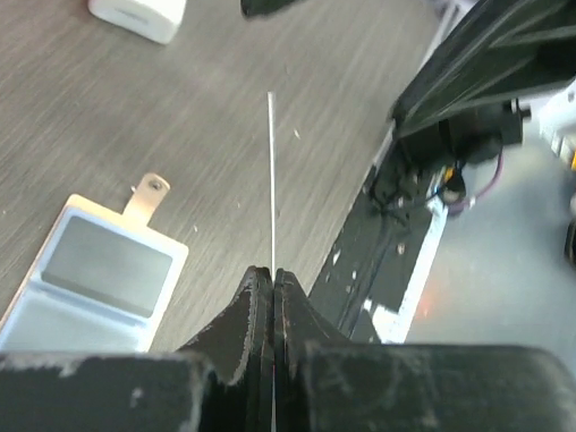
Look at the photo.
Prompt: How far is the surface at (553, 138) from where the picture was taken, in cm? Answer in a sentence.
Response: The surface at (553, 138) has a depth from the camera of 77.0cm.

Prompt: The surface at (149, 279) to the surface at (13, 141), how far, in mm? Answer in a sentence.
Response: From the surface at (149, 279) to the surface at (13, 141) it is 147mm.

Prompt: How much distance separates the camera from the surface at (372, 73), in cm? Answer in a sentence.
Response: The surface at (372, 73) has a depth from the camera of 56.9cm.

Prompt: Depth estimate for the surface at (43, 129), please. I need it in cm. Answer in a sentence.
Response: Measured from the camera, the surface at (43, 129) is 34.5cm away.

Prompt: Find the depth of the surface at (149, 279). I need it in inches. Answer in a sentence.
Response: Relative to the camera, the surface at (149, 279) sits at a depth of 14.1in.

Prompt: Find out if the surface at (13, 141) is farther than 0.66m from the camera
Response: No.

